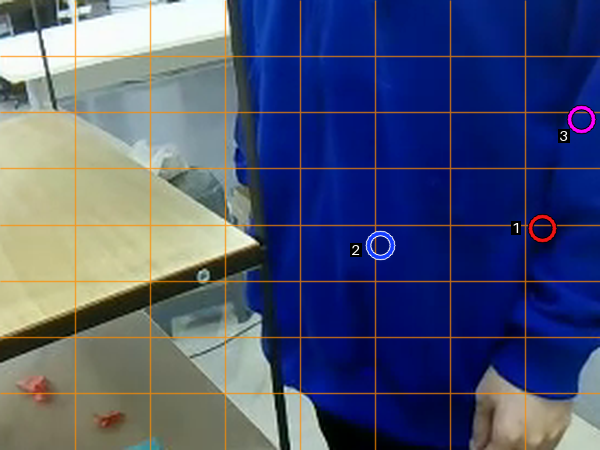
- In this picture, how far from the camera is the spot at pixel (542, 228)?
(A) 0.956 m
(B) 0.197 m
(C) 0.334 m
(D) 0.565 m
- (D)
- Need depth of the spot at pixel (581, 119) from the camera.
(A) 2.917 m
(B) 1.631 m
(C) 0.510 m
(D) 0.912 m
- (C)
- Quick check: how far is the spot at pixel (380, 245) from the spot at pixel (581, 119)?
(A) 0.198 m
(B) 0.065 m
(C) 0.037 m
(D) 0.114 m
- (A)
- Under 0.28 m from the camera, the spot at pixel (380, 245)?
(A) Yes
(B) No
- (B)
